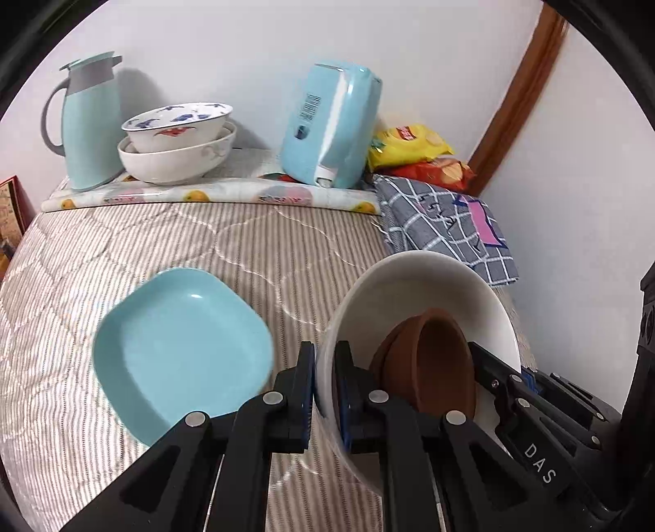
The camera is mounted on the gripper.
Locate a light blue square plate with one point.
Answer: (180, 348)
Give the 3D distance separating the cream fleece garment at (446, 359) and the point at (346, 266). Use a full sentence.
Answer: No cream fleece garment in view, so I can't say.
